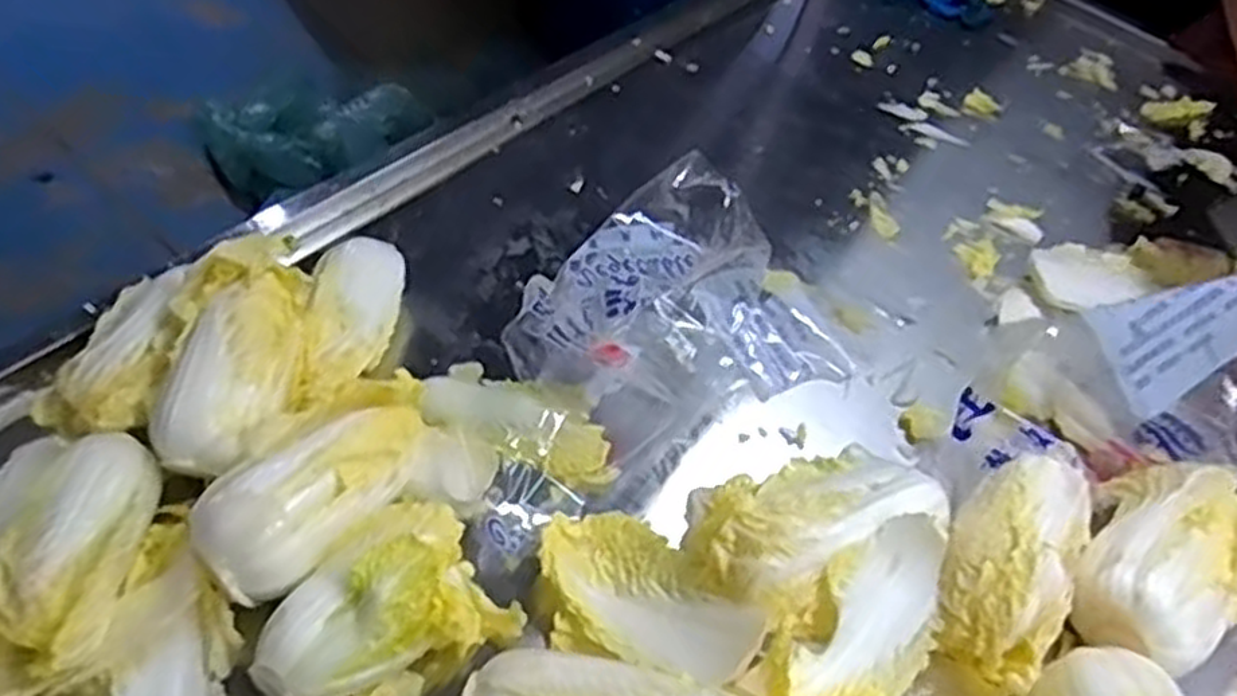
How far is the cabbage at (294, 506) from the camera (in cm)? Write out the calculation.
Edge pixels: (215, 576), (415, 409)
Real size: about 13.8 cm
Size in the image = sqrt((415 - 215)^2 + (576 - 409)^2) = 261 px
Focal length: about 950 px
Distance from the camera = focal length * real size / size in the image = 950 * 13.8 / 261 = 50.2 cm
